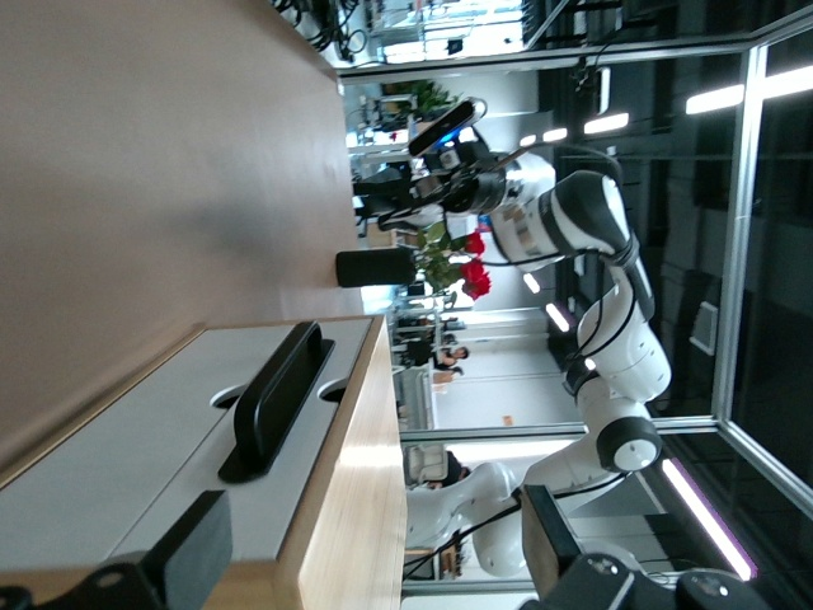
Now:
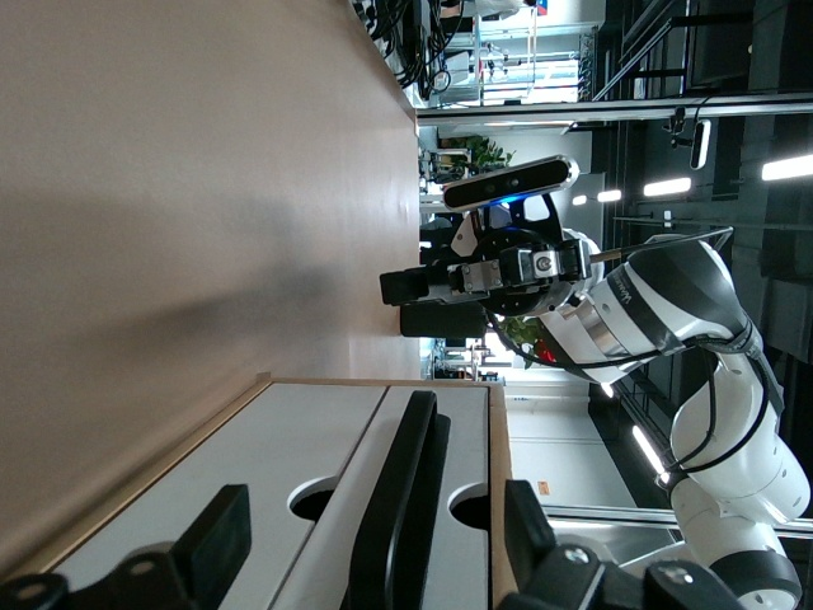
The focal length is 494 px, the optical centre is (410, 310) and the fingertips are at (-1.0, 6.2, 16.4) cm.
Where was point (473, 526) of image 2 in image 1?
[330, 401]
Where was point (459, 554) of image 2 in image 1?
[316, 417]
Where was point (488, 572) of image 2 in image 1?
[330, 423]
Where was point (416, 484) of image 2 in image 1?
[292, 377]
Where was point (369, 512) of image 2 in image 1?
[248, 389]
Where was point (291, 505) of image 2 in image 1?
[214, 403]
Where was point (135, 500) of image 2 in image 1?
[101, 412]
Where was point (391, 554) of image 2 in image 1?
[259, 407]
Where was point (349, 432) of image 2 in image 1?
[263, 357]
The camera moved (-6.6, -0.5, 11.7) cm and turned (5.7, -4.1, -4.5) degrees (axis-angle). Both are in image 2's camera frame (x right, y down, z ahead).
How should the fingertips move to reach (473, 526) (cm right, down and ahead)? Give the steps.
Same point in image 1: (330, 401)
Lens distortion: small
Without the rotation = (330, 401) rotated by (-5.7, 4.1, 4.5) degrees = (356, 446)
Shift in x = 356 - 473 = -117 px
Pixels from centre = 356 - 410 = -54 px
Depth = (focal length × move right - pixels from centre × move ahead) / shift = (494 × (-6.6) - (-54) × 11.7) / (-117) = (-3260.4 - (-631.8)) / (-117) = -2628.6 / (-117) = 22.5 cm
Right of the camera = (x - centre x) × depth / focal length = (473 - 410) × 22.5 / 494 = 2.9 cm
Down from the camera = (y - centre y) × depth / focal length = (526 - 310) × 22.5 / 494 = 9.8 cm
Offset = (right, down, depth) - fingertips = (2.9, 9.8, 22.5) - (-1.0, 6.2, 16.4) = (3.9, 3.6, 6.1) cm
Between the fingers? no
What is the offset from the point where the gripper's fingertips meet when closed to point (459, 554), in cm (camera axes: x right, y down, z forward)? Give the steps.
Same point in image 1: (316, 417)
Lens distortion: small
Without the rotation = (316, 417) rotated by (-5.7, 4.1, 4.5) degrees = (340, 462)
Shift in x = 340 - 459 = -119 px
Pixels from centre = 340 - 410 = -70 px
Depth = (focal length × move right - pixels from centre × move ahead) / shift = (494 × (-6.6) - (-70) × 11.7) / (-119) = (-3260.4 - (-819)) / (-119) = -2441.4 / (-119) = 20.5 cm
Right of the camera = (x - centre x) × depth / focal length = (459 - 410) × 20.5 / 494 = 2.0 cm
Down from the camera = (y - centre y) × depth / focal length = (554 - 310) × 20.5 / 494 = 10.1 cm
Offset = (right, down, depth) - fingertips = (2.0, 10.1, 20.5) - (-1.0, 6.2, 16.4) = (3.0, 3.9, 4.1) cm
Between the fingers? no
